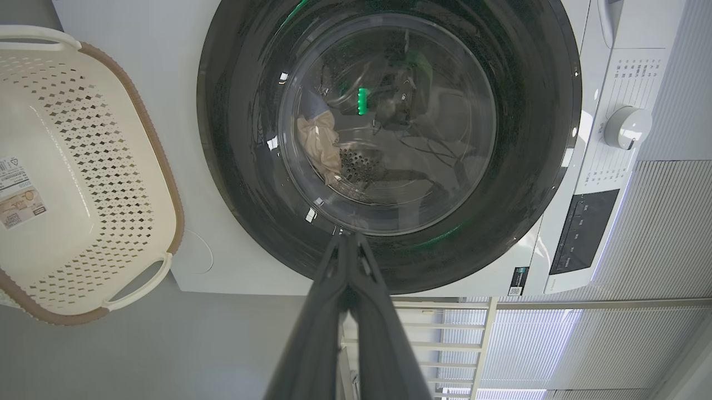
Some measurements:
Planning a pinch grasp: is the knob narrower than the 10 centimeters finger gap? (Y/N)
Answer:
Y
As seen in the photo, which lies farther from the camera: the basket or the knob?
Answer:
the basket
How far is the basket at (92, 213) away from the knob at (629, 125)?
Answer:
about 76.2 centimeters
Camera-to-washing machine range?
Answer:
about 40.1 centimeters
